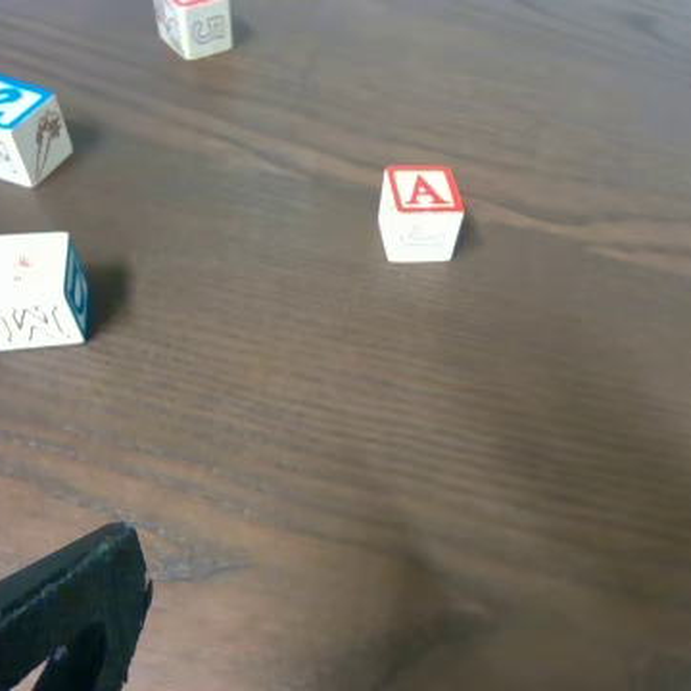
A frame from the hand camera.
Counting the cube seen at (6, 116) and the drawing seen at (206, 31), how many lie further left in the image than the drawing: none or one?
one
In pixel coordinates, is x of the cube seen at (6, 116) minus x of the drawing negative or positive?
negative
